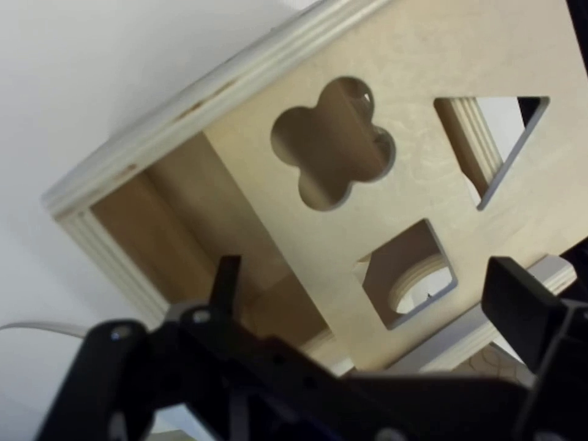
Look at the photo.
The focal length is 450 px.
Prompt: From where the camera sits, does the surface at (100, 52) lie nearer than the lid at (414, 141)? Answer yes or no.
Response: no

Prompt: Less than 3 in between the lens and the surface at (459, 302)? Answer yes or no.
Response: no

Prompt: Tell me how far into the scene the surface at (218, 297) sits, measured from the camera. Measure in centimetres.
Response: 12.8 cm

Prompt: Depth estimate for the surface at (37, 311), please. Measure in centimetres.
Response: 26.5 cm

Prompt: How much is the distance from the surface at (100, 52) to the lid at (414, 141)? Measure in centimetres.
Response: 17.3 cm

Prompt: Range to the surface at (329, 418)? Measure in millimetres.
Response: 75 mm

